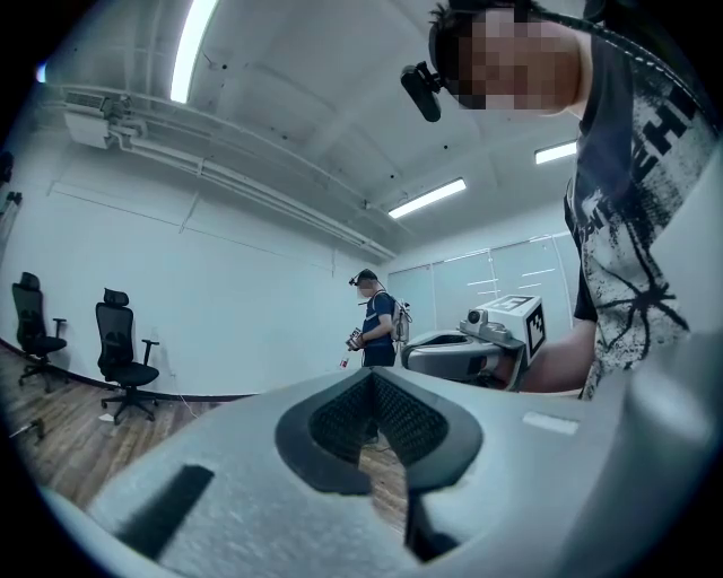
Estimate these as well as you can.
Distance between point (281, 283) and point (458, 360) please
A: 277cm B: 510cm
-> A: 277cm
Distance between point (356, 288) and point (398, 254) please
A: 268cm B: 129cm
-> B: 129cm
Distance between point (353, 222) and point (473, 148) please
A: 264cm B: 93cm C: 157cm D: 55cm
-> A: 264cm
